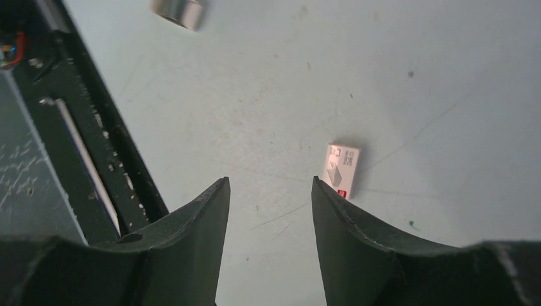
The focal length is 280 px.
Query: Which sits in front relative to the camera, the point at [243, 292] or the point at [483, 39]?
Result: It looks like the point at [483, 39] is nearer.
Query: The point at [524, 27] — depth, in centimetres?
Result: It's 22.3 centimeters away.
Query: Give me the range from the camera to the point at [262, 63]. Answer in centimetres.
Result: The camera is 29.8 centimeters from the point at [262, 63].
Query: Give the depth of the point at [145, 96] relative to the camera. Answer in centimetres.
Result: The depth is 35.2 centimeters.
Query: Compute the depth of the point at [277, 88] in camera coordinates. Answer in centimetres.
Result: Roughly 29.4 centimeters from the viewpoint.
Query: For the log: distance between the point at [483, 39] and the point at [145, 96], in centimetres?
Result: I'd say 36.5 centimeters.
